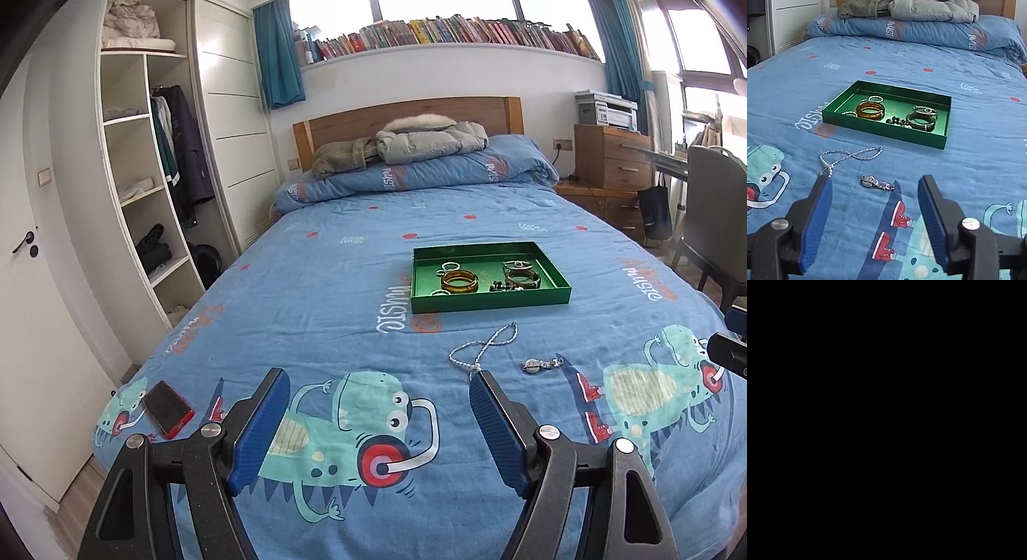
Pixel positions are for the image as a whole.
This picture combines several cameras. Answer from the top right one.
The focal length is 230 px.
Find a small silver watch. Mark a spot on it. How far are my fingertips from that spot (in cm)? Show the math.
Where the fingertips would meet: pixel (877, 182), depth ≈ 12.9 cm
Small silver watch: pixel (876, 183), depth ≈ 39.3 cm
Forward = object depth - fingertip depth = 39.3 - 12.9 = 26.4 cm
Right of the fingertips ≈ 0.1 cm
Down from the fingertips ≈ 7.6 cm
Distance = sqrt(forward^2 + right^2 + down^2) = sqrt(26.4^2 + 0.1^2 + 7.6^2) = 27.5 cm
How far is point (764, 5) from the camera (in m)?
1.42
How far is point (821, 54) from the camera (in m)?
1.12
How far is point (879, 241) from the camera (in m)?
0.30
